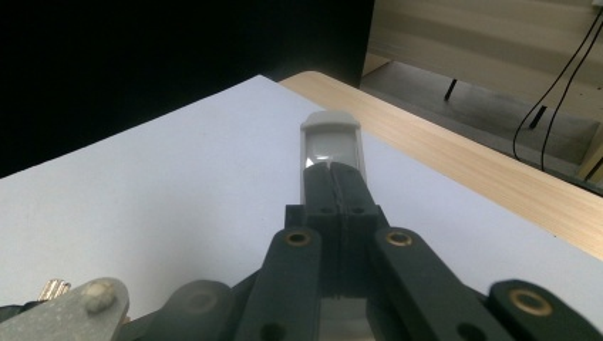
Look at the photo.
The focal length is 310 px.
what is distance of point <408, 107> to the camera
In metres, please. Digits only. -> 1.638
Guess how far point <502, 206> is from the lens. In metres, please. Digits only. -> 0.262
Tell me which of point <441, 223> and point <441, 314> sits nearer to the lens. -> point <441, 314>
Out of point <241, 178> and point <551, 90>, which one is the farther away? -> point <551, 90>
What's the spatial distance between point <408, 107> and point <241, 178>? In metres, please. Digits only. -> 1.517
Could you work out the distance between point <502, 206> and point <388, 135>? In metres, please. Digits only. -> 0.149
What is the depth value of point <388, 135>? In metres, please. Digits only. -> 0.375
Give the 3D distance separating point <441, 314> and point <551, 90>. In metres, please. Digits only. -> 1.364
